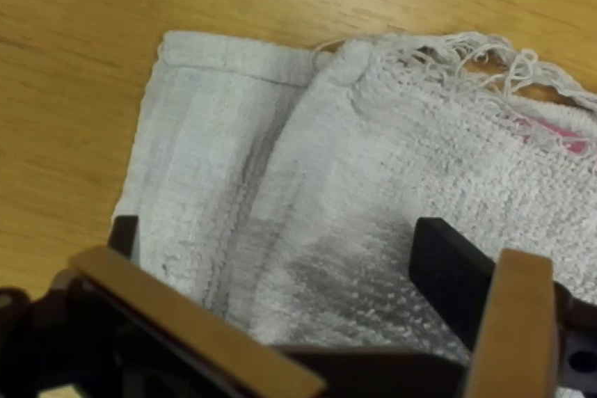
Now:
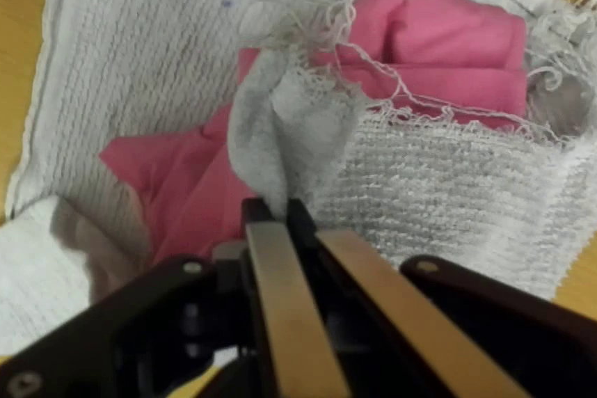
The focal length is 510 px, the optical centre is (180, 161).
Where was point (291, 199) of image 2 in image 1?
moved
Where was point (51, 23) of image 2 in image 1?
hidden
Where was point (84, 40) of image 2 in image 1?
hidden
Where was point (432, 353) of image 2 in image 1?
on the gripper
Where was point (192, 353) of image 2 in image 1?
on the gripper
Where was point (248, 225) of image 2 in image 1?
on the gripper
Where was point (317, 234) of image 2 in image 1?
on the gripper
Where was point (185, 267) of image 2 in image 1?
on the gripper
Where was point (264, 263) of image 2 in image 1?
on the gripper
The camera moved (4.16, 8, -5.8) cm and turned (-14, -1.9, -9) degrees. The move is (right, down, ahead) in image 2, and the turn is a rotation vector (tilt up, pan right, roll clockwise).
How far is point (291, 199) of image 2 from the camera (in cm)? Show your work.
Match in image 1: it moved, so can't triangulate
Depth ≈ 16.4 cm
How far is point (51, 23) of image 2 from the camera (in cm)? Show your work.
Match in image 1: hidden, so can't triangulate
Depth ≈ 26.3 cm
